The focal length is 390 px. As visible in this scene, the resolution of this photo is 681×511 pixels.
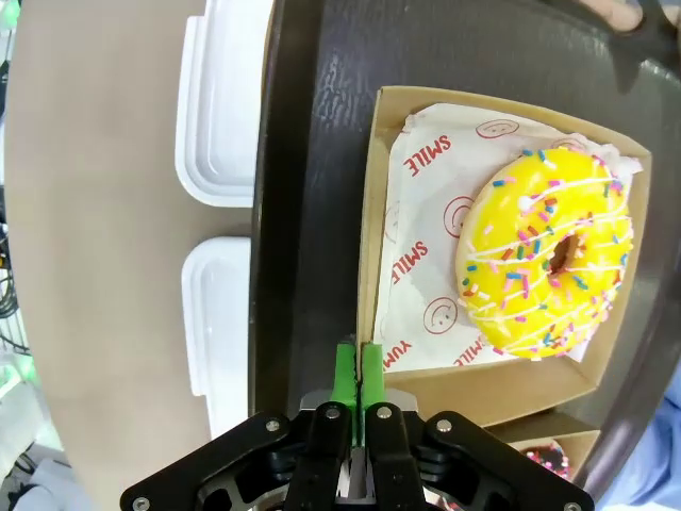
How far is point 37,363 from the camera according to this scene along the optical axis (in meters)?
0.403

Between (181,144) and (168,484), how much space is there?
1.024 ft

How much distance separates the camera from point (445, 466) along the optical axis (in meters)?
0.094

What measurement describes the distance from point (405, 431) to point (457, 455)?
1.5cm

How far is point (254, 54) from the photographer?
317 millimetres

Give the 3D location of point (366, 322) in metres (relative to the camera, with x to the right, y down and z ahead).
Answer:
(0.010, 0.023, 0.151)

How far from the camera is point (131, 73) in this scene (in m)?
0.317

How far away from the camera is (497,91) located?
0.534ft

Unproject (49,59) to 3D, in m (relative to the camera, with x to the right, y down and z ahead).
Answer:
(-0.327, -0.230, 0.295)

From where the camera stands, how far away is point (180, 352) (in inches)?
16.41

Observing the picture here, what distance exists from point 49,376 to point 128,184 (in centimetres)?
30.7

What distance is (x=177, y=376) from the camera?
427 mm

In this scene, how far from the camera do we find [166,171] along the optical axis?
0.354 metres

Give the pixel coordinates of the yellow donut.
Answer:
(545, 254)

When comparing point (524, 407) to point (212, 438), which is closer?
point (524, 407)

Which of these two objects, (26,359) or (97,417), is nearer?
(97,417)

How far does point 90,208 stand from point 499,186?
0.397 m

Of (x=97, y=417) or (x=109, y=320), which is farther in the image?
(x=97, y=417)
